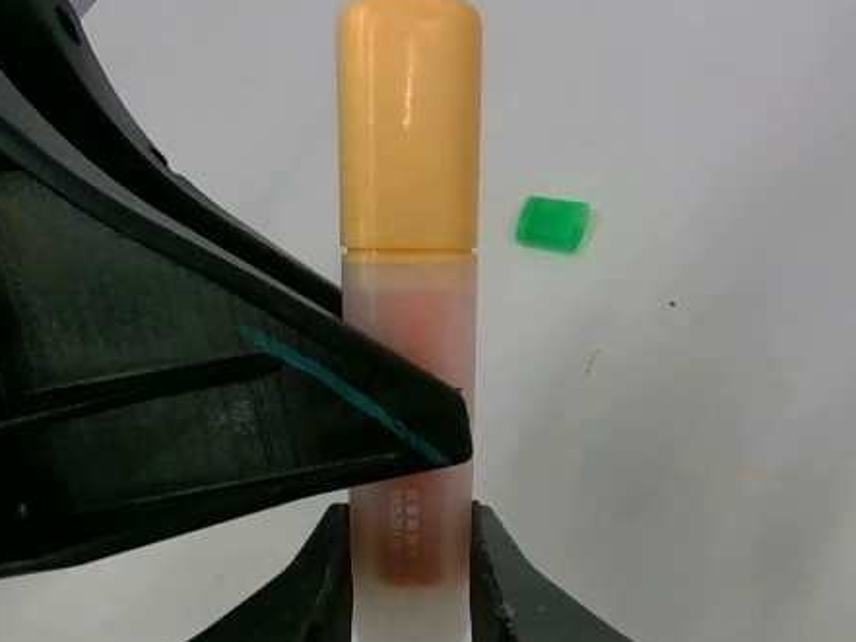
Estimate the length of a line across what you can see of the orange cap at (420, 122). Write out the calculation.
True span ≈ 2.2 cm
Endpoints: (340, 122), (478, 122)
Apparent span = 478 − 340 = 138 px
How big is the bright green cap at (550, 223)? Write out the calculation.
True span ≈ 3.3 cm
Endpoints: (520, 218), (585, 229)
Apparent span = √((585 − 520)² + (229 − 218)²) = 66 px
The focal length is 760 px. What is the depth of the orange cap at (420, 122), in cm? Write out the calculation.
Distance from the camera = focal length × true span / apparent span = 760 × 2.2 / 138 = 12.1 cm
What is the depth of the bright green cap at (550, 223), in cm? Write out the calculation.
Distance from the camera = focal length × true span / apparent span = 760 × 3.3 / 66 = 38.0 cm
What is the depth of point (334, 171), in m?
0.447
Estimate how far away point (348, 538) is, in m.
0.133
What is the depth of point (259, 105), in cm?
49.1
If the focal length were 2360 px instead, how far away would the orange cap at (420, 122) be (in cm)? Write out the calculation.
Distance from the camera = focal length × true span / apparent span = 2360 × 2.2 / 138 = 37.6 cm
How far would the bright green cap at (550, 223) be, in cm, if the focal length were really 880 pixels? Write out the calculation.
Distance from the camera = focal length × true span / apparent span = 880 × 3.3 / 66 = 44.0 cm
